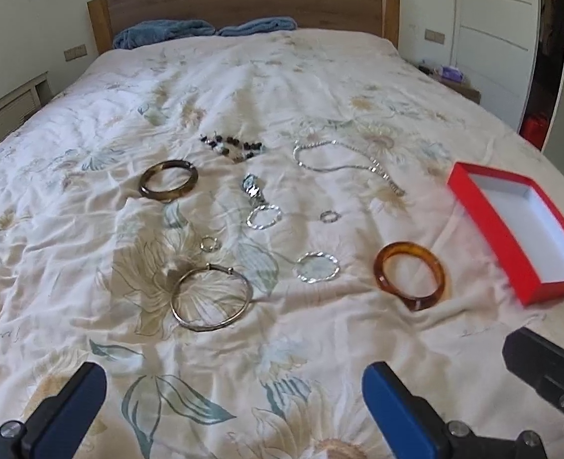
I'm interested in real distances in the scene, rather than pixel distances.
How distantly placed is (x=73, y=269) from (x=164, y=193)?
139 millimetres

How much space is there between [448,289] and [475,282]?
0.039 meters

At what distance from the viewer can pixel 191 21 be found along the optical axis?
4.229 ft

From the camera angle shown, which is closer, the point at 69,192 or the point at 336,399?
the point at 336,399

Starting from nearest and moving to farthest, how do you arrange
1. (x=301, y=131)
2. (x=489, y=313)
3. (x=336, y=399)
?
1. (x=336, y=399)
2. (x=489, y=313)
3. (x=301, y=131)

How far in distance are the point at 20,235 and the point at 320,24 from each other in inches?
72.43

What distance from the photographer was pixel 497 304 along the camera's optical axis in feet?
0.835

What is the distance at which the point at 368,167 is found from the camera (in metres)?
0.401

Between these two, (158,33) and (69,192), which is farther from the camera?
(158,33)

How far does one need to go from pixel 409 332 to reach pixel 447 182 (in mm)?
252

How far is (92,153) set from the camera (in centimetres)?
42.5

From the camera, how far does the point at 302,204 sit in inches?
13.95

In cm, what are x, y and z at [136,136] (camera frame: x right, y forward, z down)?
(-24.7, 47.9, -17.2)

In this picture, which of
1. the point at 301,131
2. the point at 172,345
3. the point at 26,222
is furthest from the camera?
the point at 301,131

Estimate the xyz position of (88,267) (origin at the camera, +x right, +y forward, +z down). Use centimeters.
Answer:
(-18.1, 24.5, 3.1)

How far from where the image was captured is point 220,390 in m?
0.184

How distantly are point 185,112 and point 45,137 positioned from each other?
1.365ft

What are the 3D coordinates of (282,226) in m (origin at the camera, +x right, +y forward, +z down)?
(0.000, 0.321, -0.004)

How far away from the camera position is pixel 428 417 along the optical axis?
6.9 cm

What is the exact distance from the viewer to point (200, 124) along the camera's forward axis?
1.726 feet

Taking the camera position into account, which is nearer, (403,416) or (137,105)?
(403,416)

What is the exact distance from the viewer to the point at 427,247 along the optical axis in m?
0.305

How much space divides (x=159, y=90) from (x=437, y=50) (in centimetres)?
198.4
